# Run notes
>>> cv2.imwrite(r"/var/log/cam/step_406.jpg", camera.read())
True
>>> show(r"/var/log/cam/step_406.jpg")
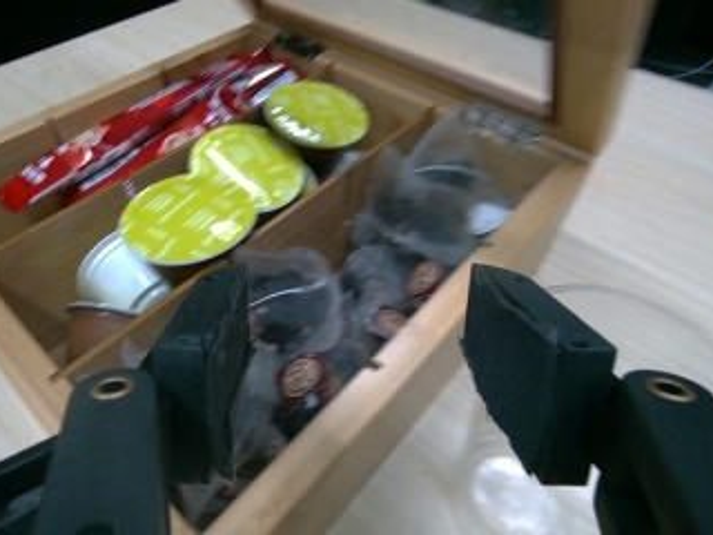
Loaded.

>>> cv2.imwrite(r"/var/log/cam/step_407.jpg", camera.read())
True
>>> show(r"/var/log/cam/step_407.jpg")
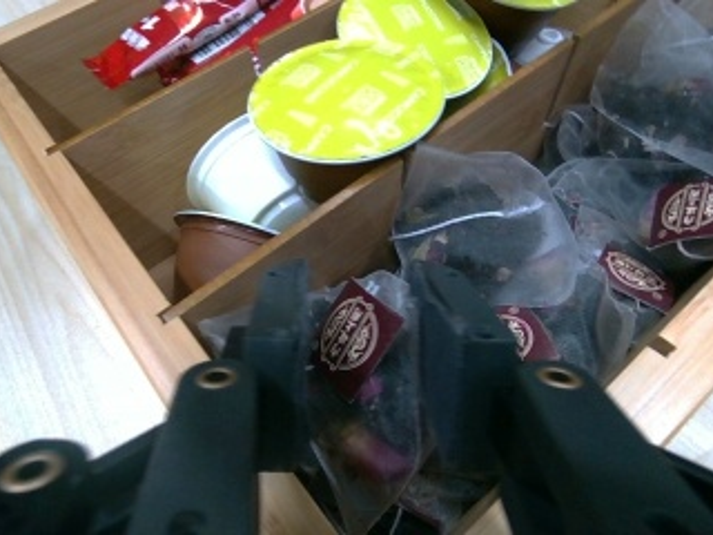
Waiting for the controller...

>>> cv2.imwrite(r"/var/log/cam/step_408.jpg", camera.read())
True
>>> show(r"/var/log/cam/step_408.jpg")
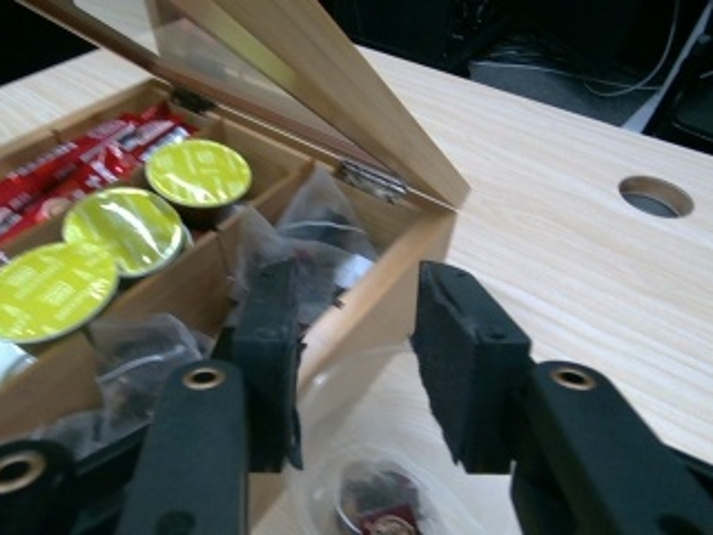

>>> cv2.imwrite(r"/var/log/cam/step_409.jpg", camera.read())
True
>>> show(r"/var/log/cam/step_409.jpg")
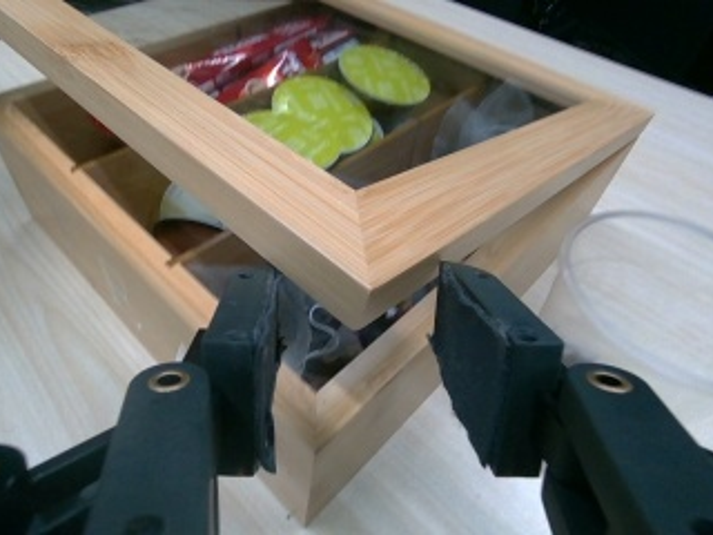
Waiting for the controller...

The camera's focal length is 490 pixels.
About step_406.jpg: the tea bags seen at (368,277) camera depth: 220 mm
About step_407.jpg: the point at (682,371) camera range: 94 mm
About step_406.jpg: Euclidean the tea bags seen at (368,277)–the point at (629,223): 192 mm
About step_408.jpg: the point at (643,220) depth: 358 mm
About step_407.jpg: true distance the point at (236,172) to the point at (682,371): 126 mm
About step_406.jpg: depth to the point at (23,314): 194 mm
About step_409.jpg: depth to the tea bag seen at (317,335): 181 mm
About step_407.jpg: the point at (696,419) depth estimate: 163 mm
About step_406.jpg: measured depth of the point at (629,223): 316 mm
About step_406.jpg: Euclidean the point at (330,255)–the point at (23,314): 139 mm
